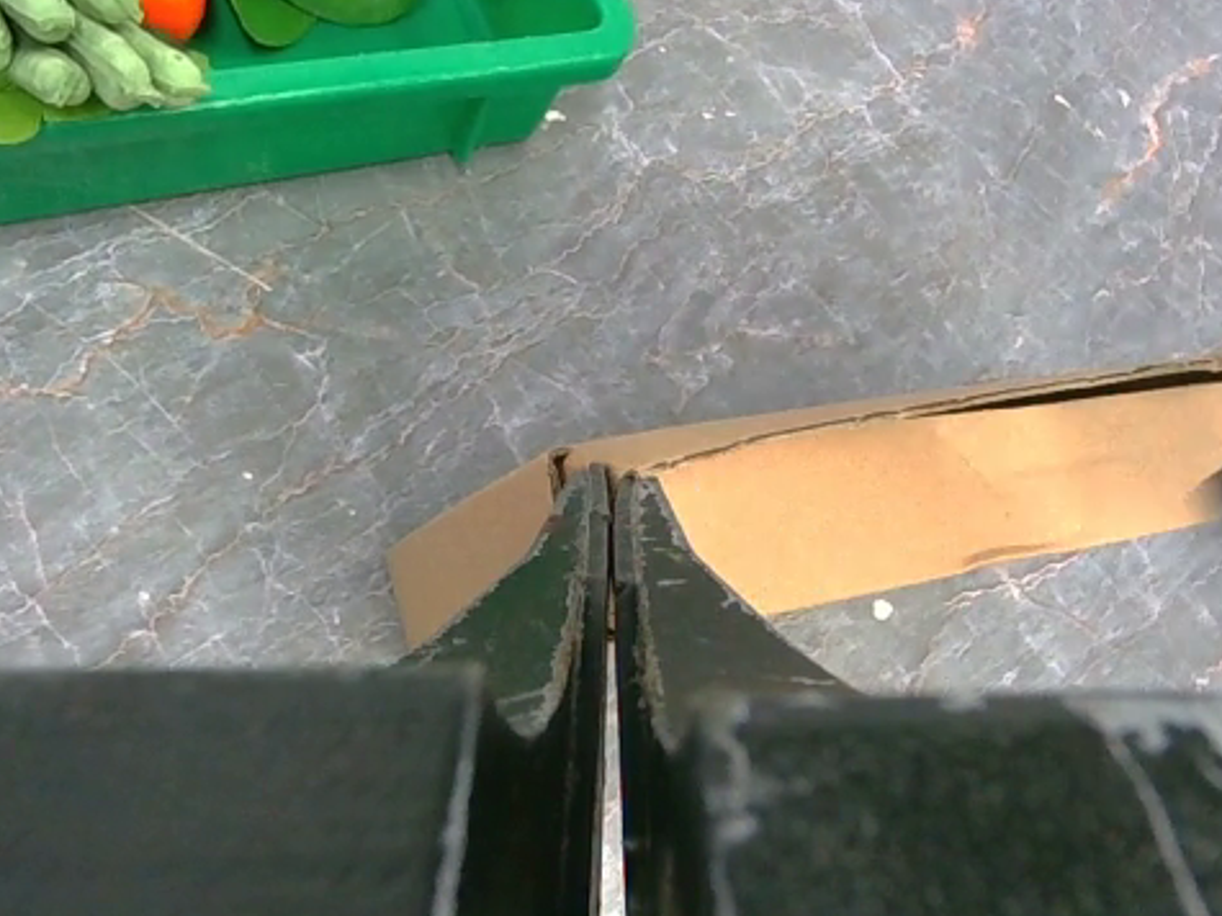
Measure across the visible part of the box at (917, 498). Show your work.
True size ≈ 3.2 cm
Edge pixels: (903, 398), (929, 578)
Apparent size = √((929 − 903)² + (578 − 398)²) = 182 px
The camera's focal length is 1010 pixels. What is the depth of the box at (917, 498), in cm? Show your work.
Depth = focal length × true size / apparent size = 1010 × 3.2 / 182 = 17.8 cm
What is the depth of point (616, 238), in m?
0.35
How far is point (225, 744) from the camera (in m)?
0.03
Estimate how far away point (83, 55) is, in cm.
21.6
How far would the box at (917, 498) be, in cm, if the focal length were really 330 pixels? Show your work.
Depth = focal length × true size / apparent size = 330 × 3.2 / 182 = 5.8 cm
